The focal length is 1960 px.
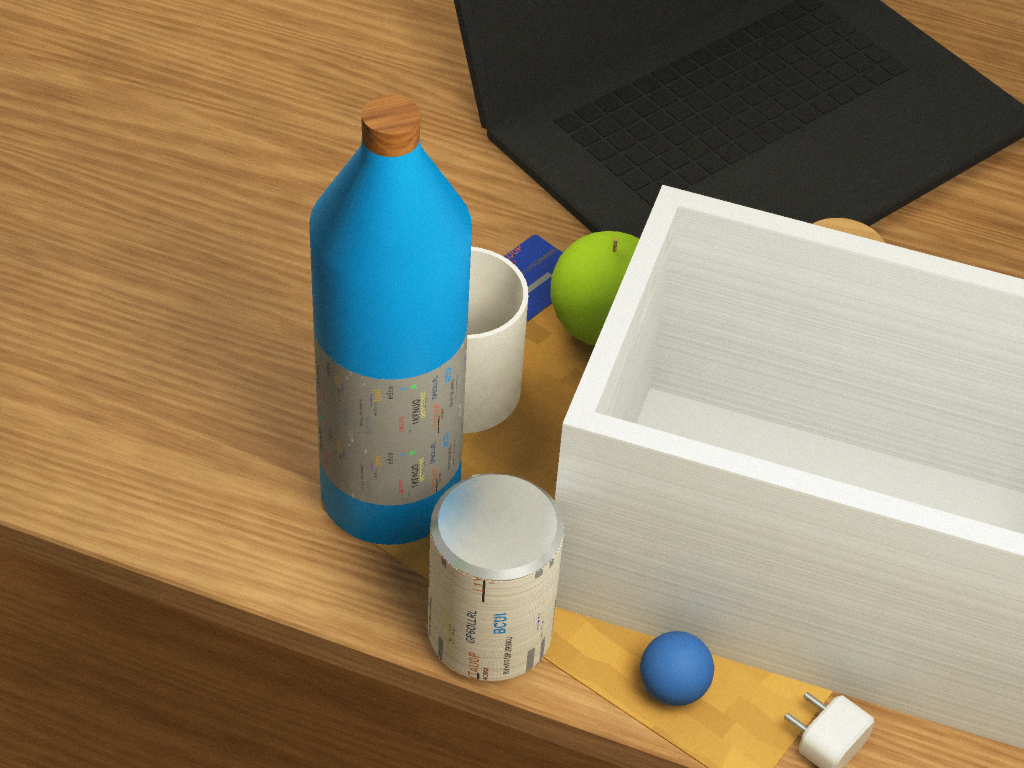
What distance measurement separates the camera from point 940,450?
1.248 metres

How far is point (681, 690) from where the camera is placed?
3.644 ft

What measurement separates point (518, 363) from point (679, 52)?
37.8 centimetres

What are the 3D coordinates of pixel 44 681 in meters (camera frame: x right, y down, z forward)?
(-0.453, 0.288, 1.895)

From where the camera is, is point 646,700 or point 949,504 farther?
point 949,504

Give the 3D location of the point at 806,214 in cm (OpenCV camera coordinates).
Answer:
(21.0, -12.1, 139.7)

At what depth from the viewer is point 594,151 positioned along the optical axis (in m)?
1.429

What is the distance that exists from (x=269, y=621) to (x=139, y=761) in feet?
2.415

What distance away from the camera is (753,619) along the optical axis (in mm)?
1125

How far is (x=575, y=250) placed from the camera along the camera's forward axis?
128.7 cm

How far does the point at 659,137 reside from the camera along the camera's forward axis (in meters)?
1.442

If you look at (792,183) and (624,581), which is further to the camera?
(792,183)

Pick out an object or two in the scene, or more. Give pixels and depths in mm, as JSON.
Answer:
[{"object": "bottle", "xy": [389, 330], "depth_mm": 1057}, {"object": "laptop", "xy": [728, 104], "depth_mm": 1470}]

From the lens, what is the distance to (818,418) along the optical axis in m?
1.263

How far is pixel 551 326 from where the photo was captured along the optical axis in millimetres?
1331

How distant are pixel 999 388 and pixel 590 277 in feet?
0.880

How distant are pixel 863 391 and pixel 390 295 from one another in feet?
1.149

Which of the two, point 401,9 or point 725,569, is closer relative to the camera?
point 725,569
